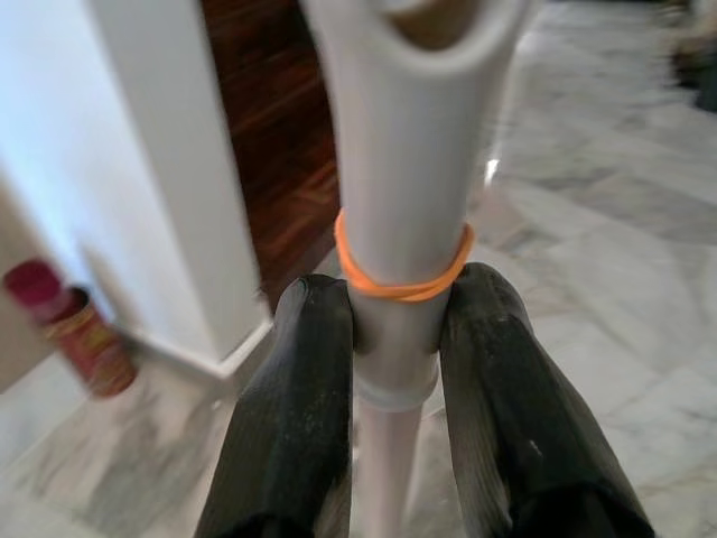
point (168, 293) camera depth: 0.772 metres
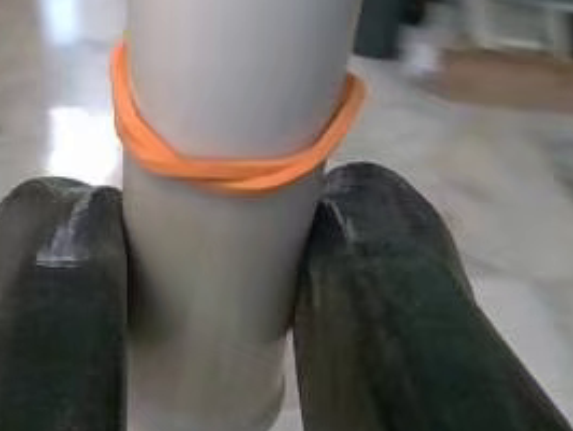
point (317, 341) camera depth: 0.087 metres
